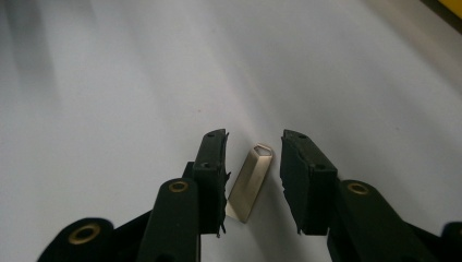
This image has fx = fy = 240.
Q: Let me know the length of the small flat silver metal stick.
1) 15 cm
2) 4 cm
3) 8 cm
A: 2) 4 cm
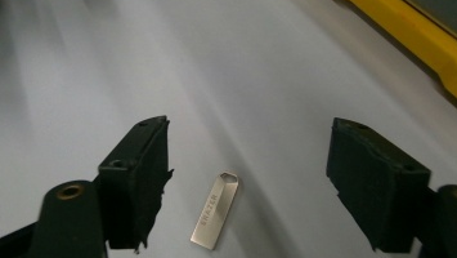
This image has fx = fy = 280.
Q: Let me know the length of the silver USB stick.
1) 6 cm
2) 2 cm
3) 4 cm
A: 3) 4 cm
